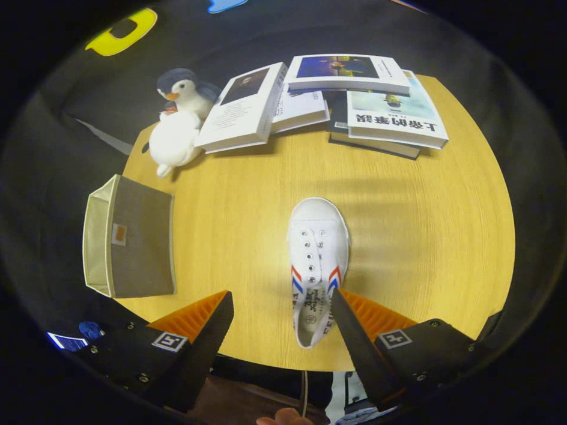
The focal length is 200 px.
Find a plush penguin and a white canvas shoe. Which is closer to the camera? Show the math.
Plush penguin: at (180, 115), depth: about 36.0 cm
White canvas shoe: at (319, 259), depth: about 25.6 cm
Compare the depths: 25.6 < 36.0
Closer: white canvas shoe
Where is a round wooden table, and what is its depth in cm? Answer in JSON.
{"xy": [421, 233], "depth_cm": 26.8}
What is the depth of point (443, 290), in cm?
23.1
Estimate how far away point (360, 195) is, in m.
0.314
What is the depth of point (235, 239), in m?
0.363
